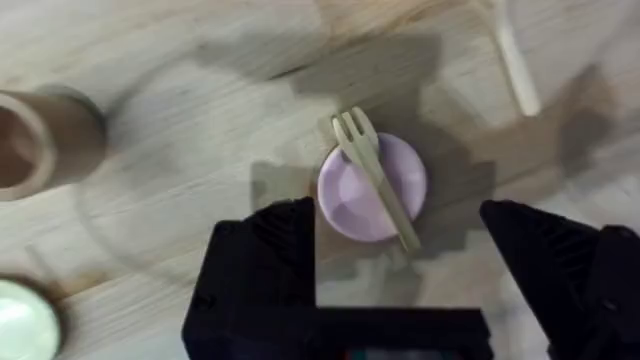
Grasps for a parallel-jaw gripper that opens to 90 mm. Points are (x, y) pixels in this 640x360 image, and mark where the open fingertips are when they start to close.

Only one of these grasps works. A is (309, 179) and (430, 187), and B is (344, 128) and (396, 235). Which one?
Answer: A

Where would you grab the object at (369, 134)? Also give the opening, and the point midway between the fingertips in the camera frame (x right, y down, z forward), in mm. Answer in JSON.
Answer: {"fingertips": [[330, 232], [407, 134]], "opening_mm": 90, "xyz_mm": [37, 1, 265]}

